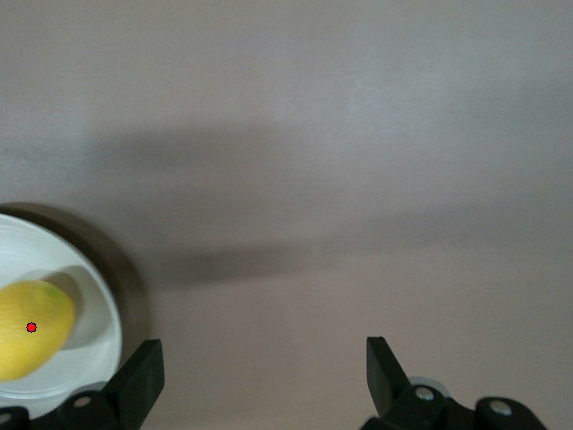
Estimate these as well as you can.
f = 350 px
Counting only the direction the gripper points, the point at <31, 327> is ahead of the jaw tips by 3.5 inches.
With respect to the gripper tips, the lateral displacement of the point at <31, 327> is 7.0 inches to the left.
